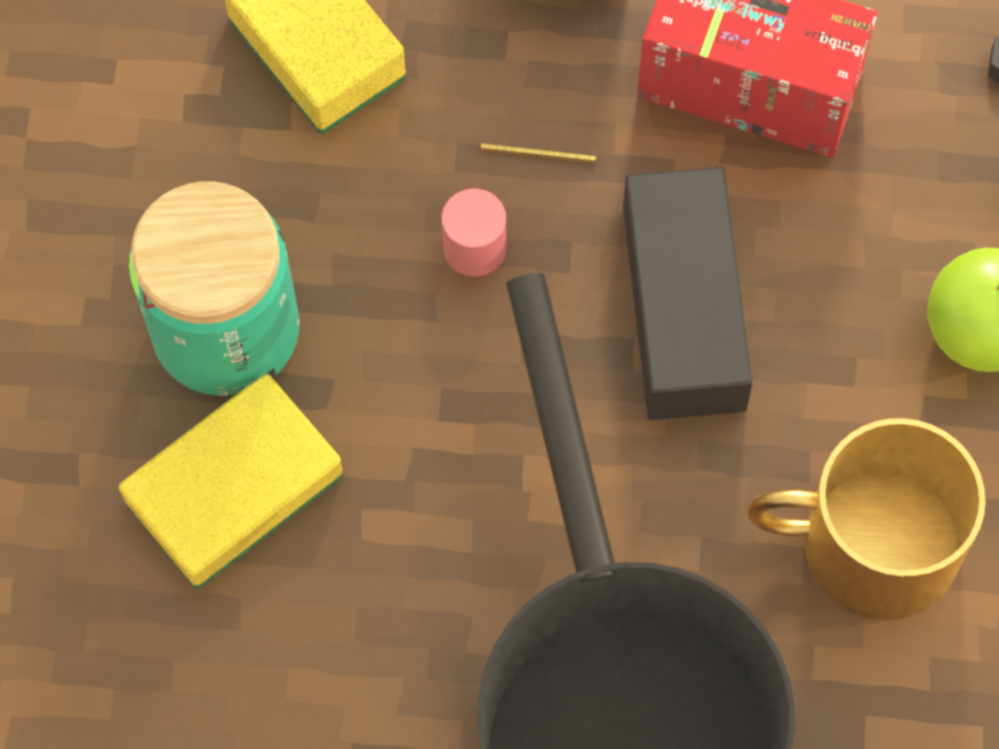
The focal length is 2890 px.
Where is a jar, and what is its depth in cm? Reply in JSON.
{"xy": [215, 287], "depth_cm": 159.5}
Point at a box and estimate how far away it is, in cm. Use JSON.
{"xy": [759, 64], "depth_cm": 169.2}
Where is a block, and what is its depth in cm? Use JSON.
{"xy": [687, 294], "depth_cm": 167.4}
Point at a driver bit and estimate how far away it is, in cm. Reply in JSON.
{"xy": [538, 153], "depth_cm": 175.6}
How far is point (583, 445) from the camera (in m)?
1.588
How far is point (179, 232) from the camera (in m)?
1.607
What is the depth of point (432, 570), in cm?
167.0
